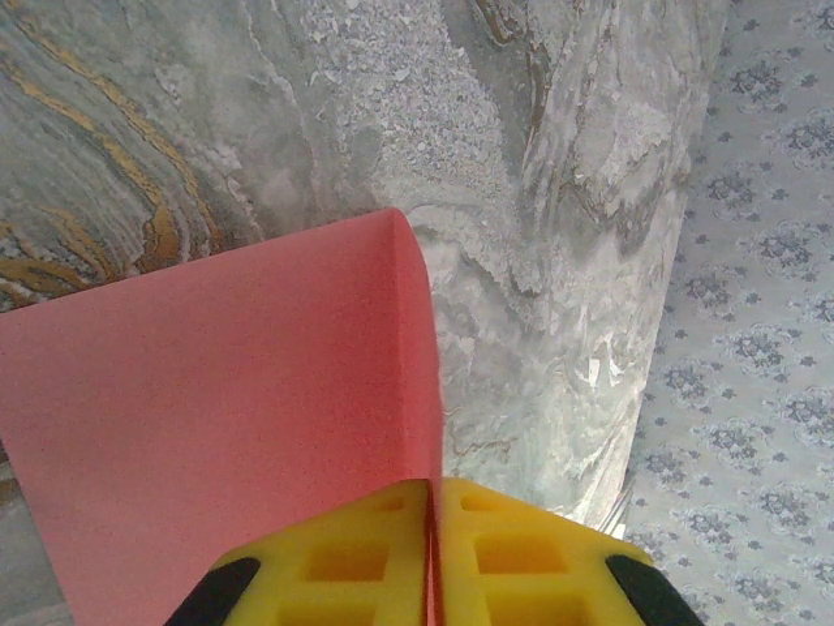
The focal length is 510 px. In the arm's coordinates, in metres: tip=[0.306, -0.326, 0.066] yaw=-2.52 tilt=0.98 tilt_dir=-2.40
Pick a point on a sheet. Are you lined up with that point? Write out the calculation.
Sheet: pixel (235, 417)
Going straight down, the gripper lands at: (274, 433)
Gap right in the image ≈ -0.008 m
Gap up in the image ≈ 0.008 m
Image right, in the arm's axes = (cos(yaw), sin(yaw)) = (cos(-2.52), sin(-2.52)) = (-0.813, -0.582)
Image up, in the arm's axes = (-sin(yaw), cos(yaw)) = (0.582, -0.813)
Move = gap right × image right + gap up × image up = -0.008 × (-0.813, -0.582) + 0.008 × (0.582, -0.813) = (0.011, -0.002) m
Target = tip + move = (0.306, -0.326) + (0.011, -0.002) = (0.317, -0.328) m
Distance to move = √(0.011² + (-0.002)²) = 0.011 m
Lined up (within 0.02 m)? 0.011 < 0.02, so yes
